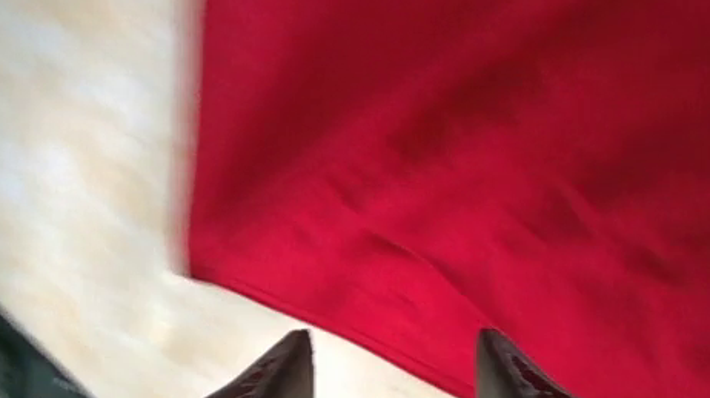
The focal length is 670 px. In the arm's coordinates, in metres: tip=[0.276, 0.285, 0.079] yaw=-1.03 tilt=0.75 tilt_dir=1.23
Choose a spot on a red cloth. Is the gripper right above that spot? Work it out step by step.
Red cloth: pixel (635, 119)
Going straight down, the gripper lands at: (511, 258)
Gap right in the picture ≈ 0.033 m
Gap up in the picture ≈ 0.045 m
Picture right, in the arm's axes = (cos(yaw), sin(yaw)) = (cos(-1.03), sin(-1.03)) = (0.515, -0.857)
Picture up, in the arm's axes = (-sin(yaw), cos(yaw)) = (0.857, 0.515)
Move = gap right * picture right + gap up * picture up = 0.033 * (0.515, -0.857) + 0.045 * (0.857, 0.515) = (0.056, -0.005) m
Target = tip + move = (0.276, 0.285) + (0.056, -0.005) = (0.332, 0.280) m
Length of the move = sqrt(0.056^2 + (-0.005)^2) = 0.056 m
Lined up (within 0.02 m)? 0.056 >= 0.02, so no
